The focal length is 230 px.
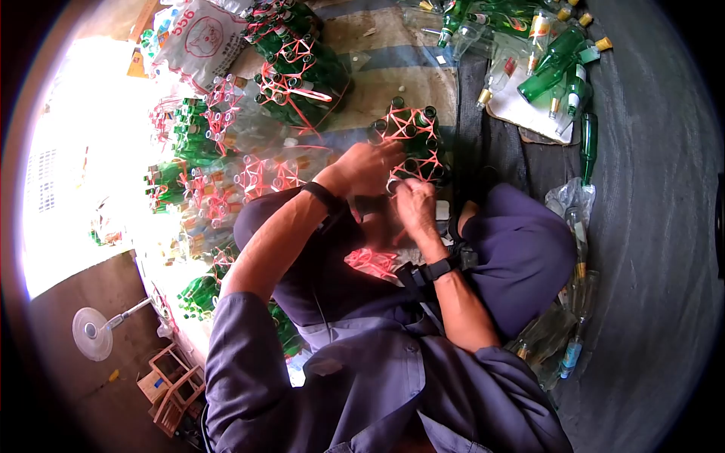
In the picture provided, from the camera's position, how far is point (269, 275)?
27.5cm

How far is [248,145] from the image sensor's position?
64.2cm

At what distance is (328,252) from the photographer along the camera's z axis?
42.9 cm

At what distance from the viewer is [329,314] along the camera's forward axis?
413 mm

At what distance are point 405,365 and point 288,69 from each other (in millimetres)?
754

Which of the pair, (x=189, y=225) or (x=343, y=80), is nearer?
(x=343, y=80)

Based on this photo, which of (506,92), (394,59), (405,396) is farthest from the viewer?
(394,59)

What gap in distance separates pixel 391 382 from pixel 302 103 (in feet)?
2.17

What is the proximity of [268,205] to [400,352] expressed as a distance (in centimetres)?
30.0

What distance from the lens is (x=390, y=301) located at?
41.5 cm

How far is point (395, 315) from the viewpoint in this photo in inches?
16.04

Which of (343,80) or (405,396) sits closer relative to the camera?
(405,396)

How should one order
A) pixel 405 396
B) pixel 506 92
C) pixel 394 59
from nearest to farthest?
pixel 405 396 → pixel 506 92 → pixel 394 59

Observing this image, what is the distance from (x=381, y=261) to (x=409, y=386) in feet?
1.88

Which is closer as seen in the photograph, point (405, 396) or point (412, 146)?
point (405, 396)

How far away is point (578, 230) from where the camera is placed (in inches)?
21.85

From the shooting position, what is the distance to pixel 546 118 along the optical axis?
0.54 m

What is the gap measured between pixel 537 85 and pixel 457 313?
2.296 feet

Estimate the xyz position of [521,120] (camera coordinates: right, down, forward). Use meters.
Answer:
(0.459, -0.339, 0.585)

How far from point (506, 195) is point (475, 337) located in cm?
34.1

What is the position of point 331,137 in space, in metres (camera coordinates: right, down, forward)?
(-0.155, -0.299, 0.730)

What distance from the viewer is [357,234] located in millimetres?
591

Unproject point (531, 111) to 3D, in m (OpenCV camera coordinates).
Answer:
(0.495, -0.373, 0.565)
